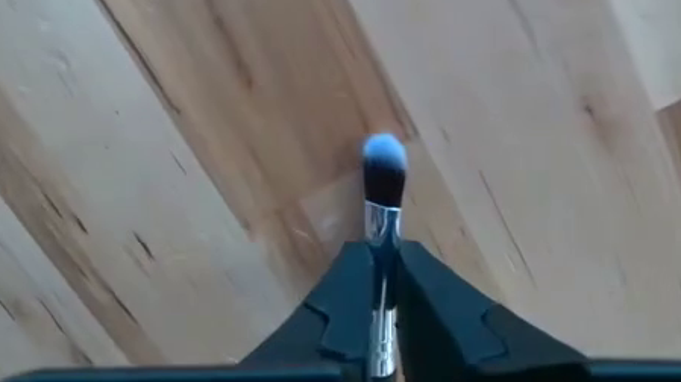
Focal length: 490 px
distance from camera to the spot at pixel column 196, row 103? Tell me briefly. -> That's 7.4 cm.
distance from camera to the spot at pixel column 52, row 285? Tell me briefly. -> That's 8.7 cm.
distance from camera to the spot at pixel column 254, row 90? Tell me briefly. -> That's 7.3 cm.
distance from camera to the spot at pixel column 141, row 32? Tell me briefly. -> That's 7.1 cm.
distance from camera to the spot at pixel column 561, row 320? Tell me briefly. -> That's 8.8 cm.
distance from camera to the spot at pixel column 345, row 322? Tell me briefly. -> That's 6.9 cm.
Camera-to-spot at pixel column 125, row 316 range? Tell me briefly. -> Estimated at 8.9 cm.
